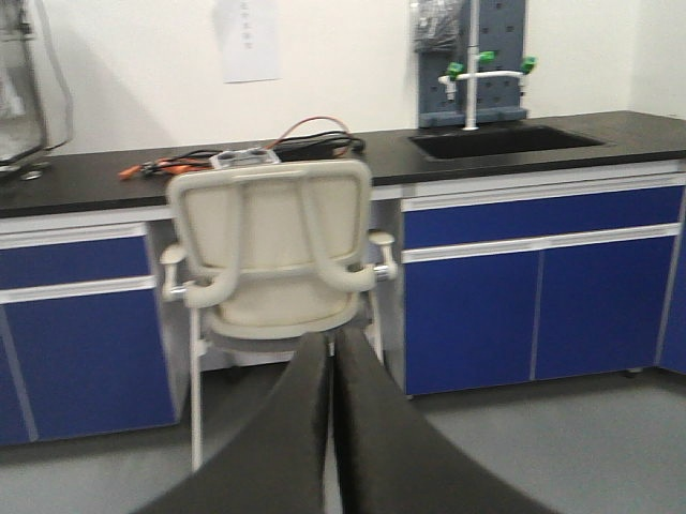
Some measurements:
Compare the depth of the spot at <172, 39> and the spot at <142, 172>. Which is farther?
a) the spot at <172, 39>
b) the spot at <142, 172>
a)
Compare the depth of the spot at <198, 497> and the spot at <293, 333>. Which is farther?
a) the spot at <293, 333>
b) the spot at <198, 497>
a)
In this picture, how far from the camera is the spot at <54, 139>?
a) 1.83 metres
b) 1.09 metres
a)
What depth does the camera see the spot at <151, 116> at?
a) 9.08 metres
b) 3.25 metres
c) 5.43 metres
d) 1.95 metres
d)
Is the spot at <522, 101> out past 5 metres from the camera?
a) Yes
b) No
b)
If you stretched a string from the spot at <522, 101> straight to the spot at <54, 139>, how long would it be?
a) 2.93 metres
b) 5.03 metres
c) 1.71 metres
d) 1.00 metres
c)
